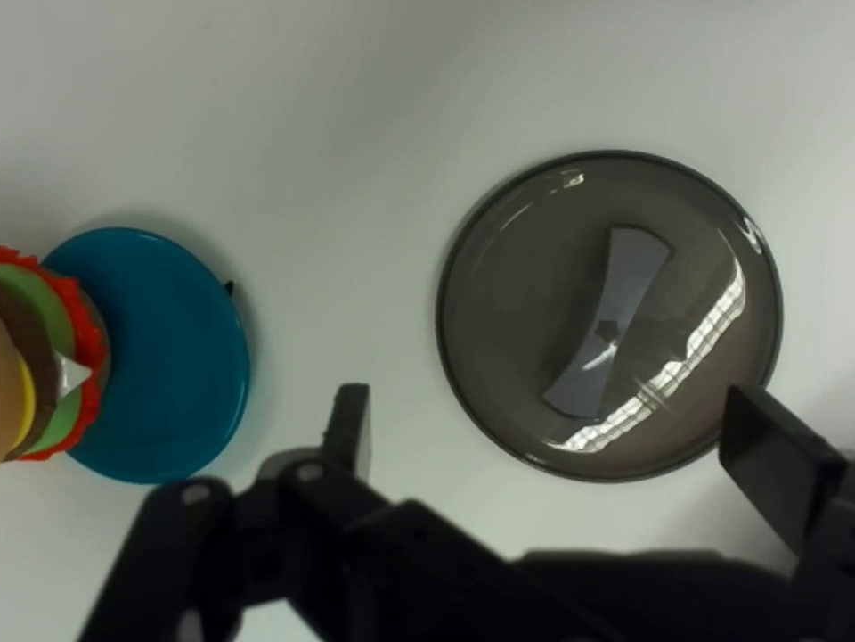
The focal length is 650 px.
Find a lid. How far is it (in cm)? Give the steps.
Location: (610, 300)
Edge pixels: (499, 444), (711, 182)
Apparent size = sqrt((711 - 499)**2 + (444 - 182)**2) = 337 px
True size ~ 11.5 cm
Depth = focal length * true size / apparent size = 650 * 11.5 / 337 = 22.2 cm
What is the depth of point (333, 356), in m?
0.247
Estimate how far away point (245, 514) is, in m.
0.112
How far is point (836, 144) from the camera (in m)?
0.209
